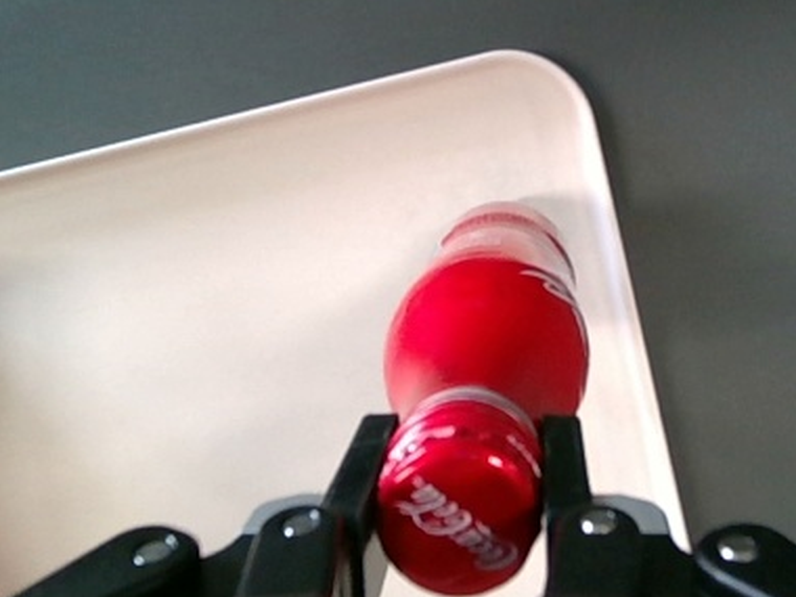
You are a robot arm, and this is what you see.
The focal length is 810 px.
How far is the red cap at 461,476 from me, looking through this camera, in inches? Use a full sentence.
From the viewpoint of this photo, the red cap at 461,476 is 4.7 in away.
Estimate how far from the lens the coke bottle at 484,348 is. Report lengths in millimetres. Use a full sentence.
In this image, the depth of the coke bottle at 484,348 is roughly 164 mm.
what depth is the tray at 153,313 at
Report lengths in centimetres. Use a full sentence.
Measured from the camera, the tray at 153,313 is 34.0 cm away.
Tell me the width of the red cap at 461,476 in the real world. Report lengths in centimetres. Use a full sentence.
A grasp on the red cap at 461,476 requires a jaw opening of about 2.4 cm.
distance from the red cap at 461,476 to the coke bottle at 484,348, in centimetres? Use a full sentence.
A straight line from the red cap at 461,476 to the coke bottle at 484,348 would be 4.5 cm long.
